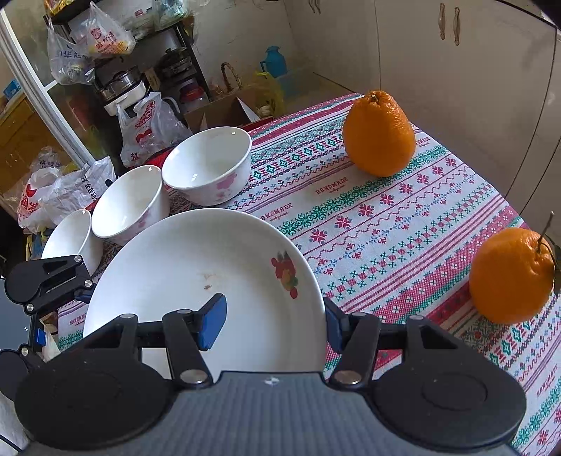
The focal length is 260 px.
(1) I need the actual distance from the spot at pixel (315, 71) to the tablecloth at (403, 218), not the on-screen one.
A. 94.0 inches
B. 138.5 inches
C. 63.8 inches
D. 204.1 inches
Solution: C
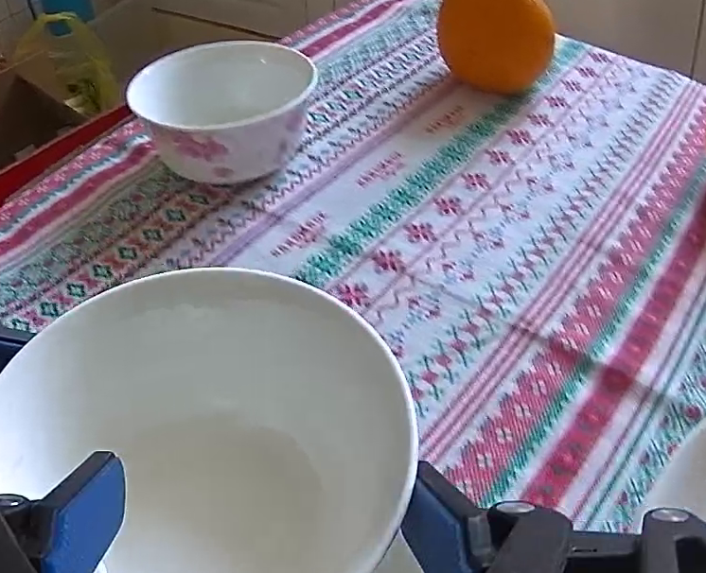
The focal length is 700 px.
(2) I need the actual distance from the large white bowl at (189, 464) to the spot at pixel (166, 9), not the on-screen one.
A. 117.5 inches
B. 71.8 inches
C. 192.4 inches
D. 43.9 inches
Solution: B
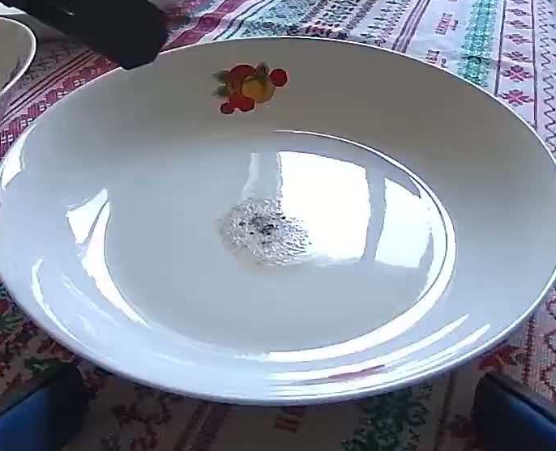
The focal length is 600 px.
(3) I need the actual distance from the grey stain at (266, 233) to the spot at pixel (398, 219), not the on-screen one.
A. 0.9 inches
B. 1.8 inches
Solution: B
